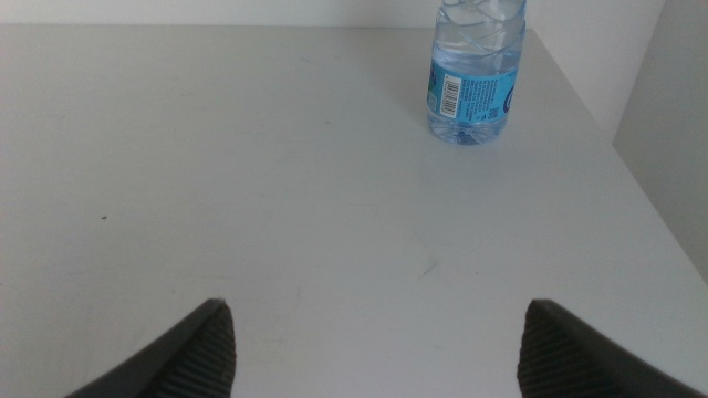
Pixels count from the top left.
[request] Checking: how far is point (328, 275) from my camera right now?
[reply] Approx. 29.3 cm.
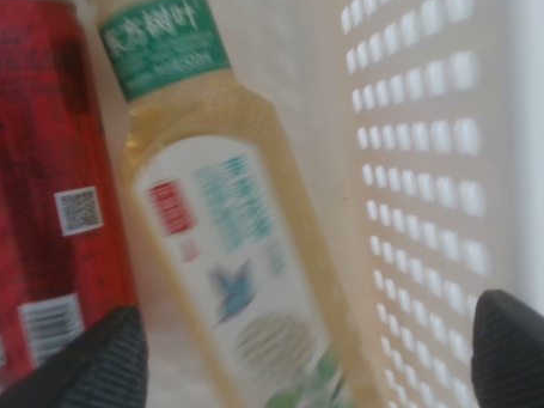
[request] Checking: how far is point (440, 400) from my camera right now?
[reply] Approx. 24.2 cm.
